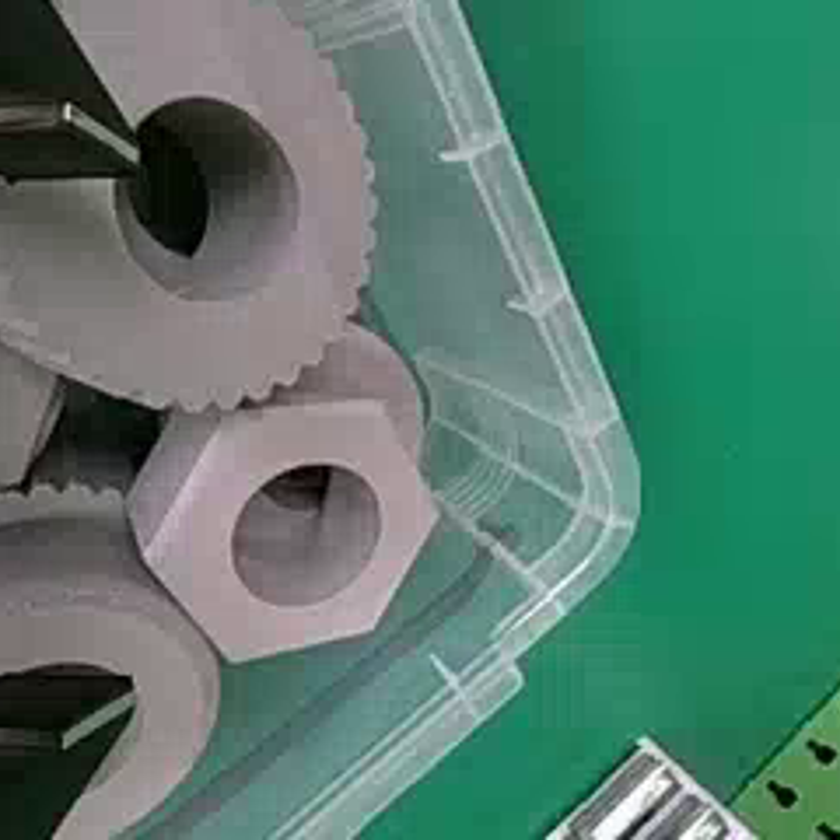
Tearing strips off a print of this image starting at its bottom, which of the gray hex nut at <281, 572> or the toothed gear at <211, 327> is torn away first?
the gray hex nut

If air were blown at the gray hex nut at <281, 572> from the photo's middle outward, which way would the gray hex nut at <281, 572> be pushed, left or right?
left

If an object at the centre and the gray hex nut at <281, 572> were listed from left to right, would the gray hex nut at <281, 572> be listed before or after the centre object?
before

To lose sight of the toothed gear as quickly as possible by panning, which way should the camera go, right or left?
right

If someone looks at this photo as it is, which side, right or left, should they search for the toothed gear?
left

